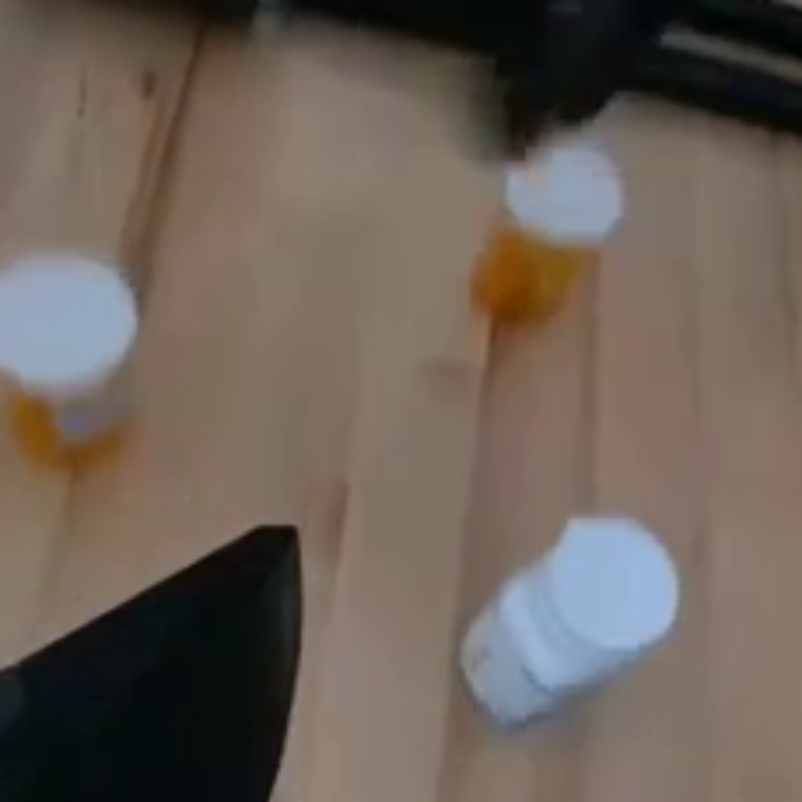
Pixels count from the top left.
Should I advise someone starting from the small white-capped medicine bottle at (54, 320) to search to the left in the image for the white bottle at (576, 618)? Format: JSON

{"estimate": "no"}

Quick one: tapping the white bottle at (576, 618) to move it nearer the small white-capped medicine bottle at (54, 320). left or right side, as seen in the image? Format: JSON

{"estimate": "right"}

